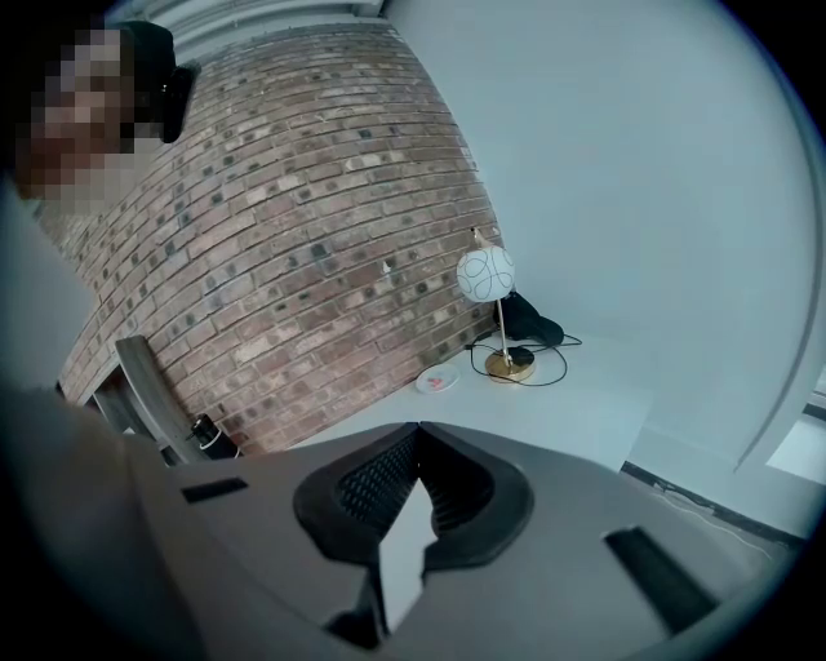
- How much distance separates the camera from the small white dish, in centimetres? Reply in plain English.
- The z-distance from the camera to the small white dish is 64.4 cm.
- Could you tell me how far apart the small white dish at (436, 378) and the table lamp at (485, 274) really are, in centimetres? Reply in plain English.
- The direct distance between the small white dish at (436, 378) and the table lamp at (485, 274) works out to 39.7 cm.
